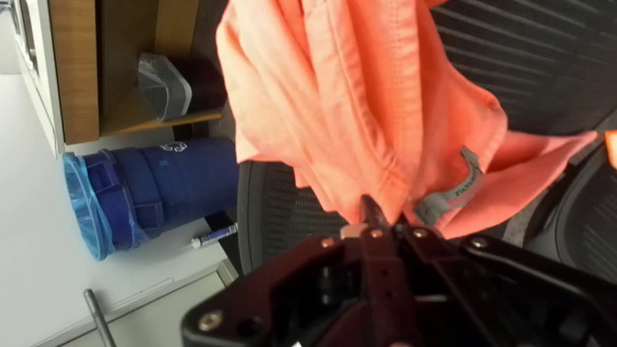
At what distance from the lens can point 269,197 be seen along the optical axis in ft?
1.016

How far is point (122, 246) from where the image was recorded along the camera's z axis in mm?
1657

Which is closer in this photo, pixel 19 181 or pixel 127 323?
pixel 19 181

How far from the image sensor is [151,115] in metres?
1.895

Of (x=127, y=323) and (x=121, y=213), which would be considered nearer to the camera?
(x=121, y=213)

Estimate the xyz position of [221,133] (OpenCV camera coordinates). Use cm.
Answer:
(-54.3, -25.4, 215.3)

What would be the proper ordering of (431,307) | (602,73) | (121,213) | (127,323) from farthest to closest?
(127,323) > (121,213) > (602,73) > (431,307)

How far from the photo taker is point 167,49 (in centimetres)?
200.3

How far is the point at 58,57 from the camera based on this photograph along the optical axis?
1392mm

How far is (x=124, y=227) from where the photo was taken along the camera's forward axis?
1.619 meters

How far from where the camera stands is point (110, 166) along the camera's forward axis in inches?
63.94

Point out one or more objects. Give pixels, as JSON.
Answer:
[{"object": "grey printed label", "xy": [449, 197]}, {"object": "orange shirt", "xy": [346, 111]}]

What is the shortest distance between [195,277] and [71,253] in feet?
2.352

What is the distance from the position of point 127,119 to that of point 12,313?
106.0cm

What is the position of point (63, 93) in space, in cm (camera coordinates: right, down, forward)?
(-105.1, -34.8, 150.6)

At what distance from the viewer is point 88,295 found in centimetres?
184.1

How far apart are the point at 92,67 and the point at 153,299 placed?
1346 millimetres

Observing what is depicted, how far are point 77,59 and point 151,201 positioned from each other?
2.200 ft
